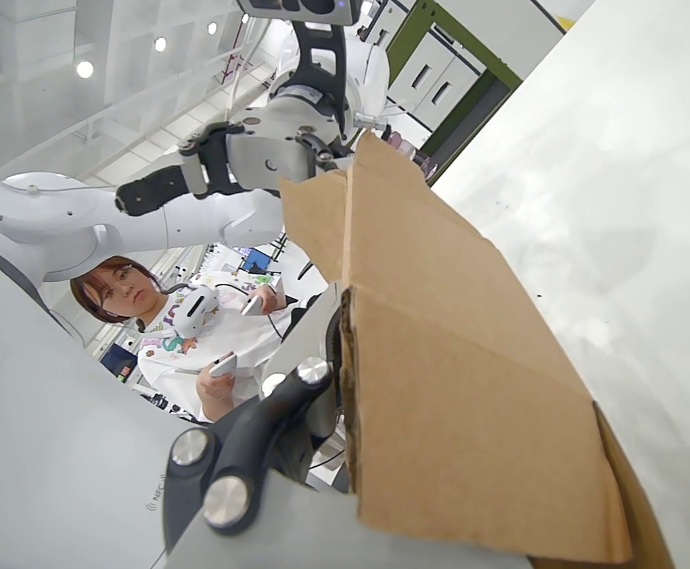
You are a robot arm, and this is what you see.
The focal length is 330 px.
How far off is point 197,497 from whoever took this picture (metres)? 0.064 m
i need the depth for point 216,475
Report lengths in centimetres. 6.3 cm
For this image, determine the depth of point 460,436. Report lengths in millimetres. 63 mm
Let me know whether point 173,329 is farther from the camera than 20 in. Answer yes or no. Yes
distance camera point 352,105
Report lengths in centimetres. 25.3 cm
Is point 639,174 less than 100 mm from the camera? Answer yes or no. No
